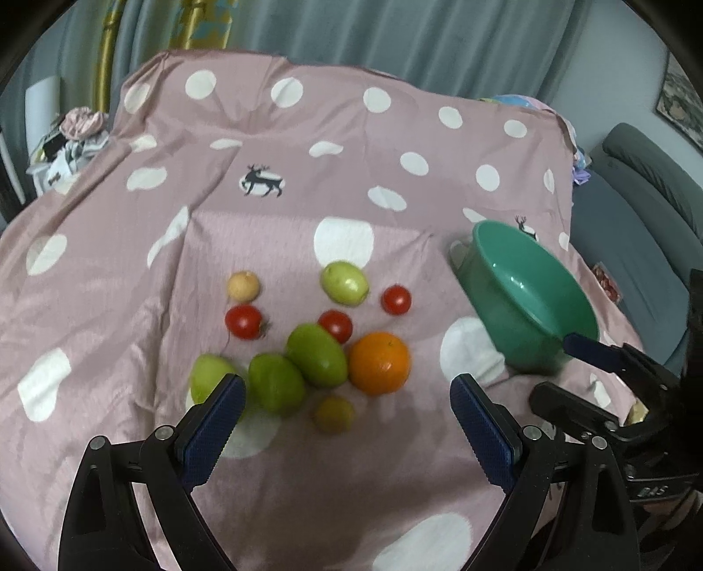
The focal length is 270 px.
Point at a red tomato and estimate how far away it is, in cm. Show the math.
Pixel: (338, 324)
Opposite edges: (324, 312), (350, 335)
Apparent span = √((350 − 324)² + (335 − 312)²) = 35 px
Physical span ≈ 2.7 cm
Distance = focal length × physical span / apparent span = 270 × 2.7 / 35 = 20.8 cm
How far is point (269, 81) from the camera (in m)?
0.40
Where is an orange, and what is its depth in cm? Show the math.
Pixel: (379, 359)
Opposite edges: (377, 332), (382, 394)
Apparent span = √((382 − 377)² + (394 − 332)²) = 62 px
Physical span ≈ 4.3 cm
Distance = focal length × physical span / apparent span = 270 × 4.3 / 62 = 18.7 cm
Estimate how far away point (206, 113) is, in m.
0.40
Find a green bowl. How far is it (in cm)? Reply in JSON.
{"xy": [518, 319], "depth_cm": 20.1}
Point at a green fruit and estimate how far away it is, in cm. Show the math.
Pixel: (313, 349)
Opposite edges: (295, 328), (340, 384)
Apparent span = √((340 − 295)² + (384 − 328)²) = 72 px
Physical span ≈ 4.8 cm
Distance = focal length × physical span / apparent span = 270 × 4.8 / 72 = 18.0 cm
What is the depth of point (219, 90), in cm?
37.8
